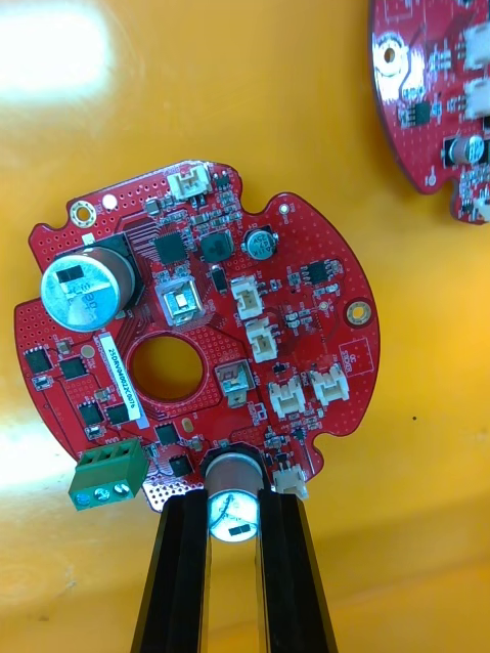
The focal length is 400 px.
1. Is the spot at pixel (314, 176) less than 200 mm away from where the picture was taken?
Yep.
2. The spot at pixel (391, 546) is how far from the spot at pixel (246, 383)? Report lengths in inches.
4.8
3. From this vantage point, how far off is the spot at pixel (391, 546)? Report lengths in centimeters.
17.7
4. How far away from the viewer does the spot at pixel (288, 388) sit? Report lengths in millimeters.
113
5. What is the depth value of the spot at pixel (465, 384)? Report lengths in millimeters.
151
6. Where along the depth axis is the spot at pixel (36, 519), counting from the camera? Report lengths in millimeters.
131
